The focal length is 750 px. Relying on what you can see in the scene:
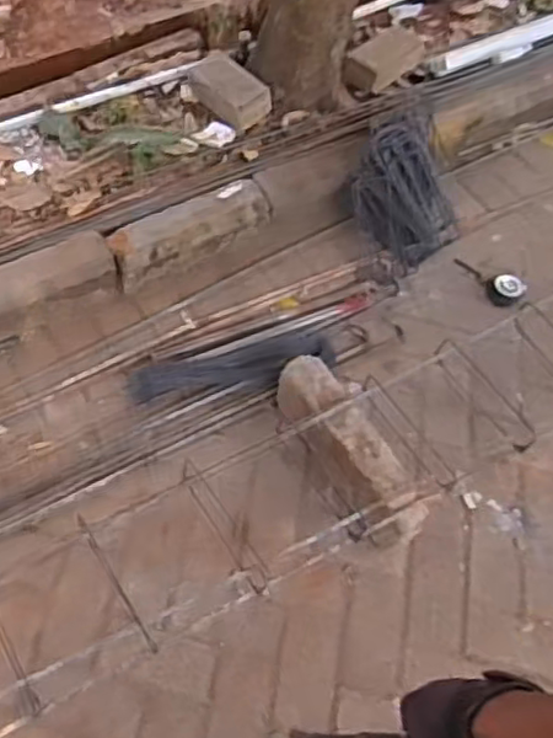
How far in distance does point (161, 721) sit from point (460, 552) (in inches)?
25.82

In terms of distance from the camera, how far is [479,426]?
1.64m

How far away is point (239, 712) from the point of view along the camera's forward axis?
1.27m

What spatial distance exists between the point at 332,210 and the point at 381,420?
581 mm

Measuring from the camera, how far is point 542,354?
1.71m

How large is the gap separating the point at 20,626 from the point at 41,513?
224 millimetres

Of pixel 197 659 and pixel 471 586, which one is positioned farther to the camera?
pixel 471 586

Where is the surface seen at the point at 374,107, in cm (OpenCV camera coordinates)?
(21.7, -62.9, 191.8)

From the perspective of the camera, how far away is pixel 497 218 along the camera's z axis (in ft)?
6.57

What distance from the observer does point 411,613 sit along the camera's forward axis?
1.44 metres

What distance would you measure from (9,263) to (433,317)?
95.2 centimetres

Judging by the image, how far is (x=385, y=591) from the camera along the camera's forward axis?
4.725ft

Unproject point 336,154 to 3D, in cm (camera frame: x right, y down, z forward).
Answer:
(12.0, -48.7, 178.8)

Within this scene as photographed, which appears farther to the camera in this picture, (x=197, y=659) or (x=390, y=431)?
(x=390, y=431)

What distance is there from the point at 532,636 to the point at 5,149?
1484 millimetres

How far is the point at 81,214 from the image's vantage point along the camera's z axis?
63.73 inches

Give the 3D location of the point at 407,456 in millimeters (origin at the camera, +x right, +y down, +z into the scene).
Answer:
(229, 166, 1481)

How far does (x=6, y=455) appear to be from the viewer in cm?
141.7

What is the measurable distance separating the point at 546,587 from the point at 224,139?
116.6 cm

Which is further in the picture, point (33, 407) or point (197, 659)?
point (33, 407)

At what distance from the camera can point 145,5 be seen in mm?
2335
